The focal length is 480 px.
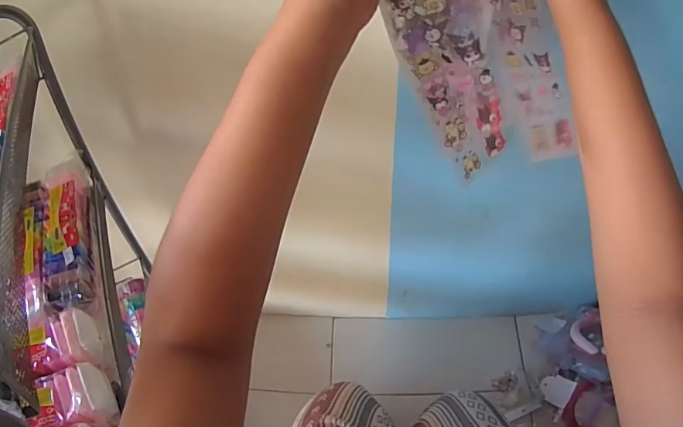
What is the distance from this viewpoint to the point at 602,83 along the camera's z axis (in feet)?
0.87

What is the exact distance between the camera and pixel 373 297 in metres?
0.92

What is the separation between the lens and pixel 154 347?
28.3 cm

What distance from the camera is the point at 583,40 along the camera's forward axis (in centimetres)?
26.5

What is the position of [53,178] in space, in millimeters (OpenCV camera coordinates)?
(-372, -34, 525)

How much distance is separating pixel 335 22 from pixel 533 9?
15.2 cm

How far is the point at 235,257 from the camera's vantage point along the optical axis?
10.78 inches

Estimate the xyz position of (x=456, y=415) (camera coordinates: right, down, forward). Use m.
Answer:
(0.172, 0.331, 0.708)

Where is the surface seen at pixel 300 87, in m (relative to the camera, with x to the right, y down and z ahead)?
(-0.024, -0.068, 0.255)

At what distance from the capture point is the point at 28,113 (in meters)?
0.39

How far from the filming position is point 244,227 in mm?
270

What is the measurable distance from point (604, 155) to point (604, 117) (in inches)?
1.02

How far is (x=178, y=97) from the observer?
22.72 inches

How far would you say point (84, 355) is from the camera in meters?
0.39

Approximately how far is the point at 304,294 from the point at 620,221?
0.75 meters
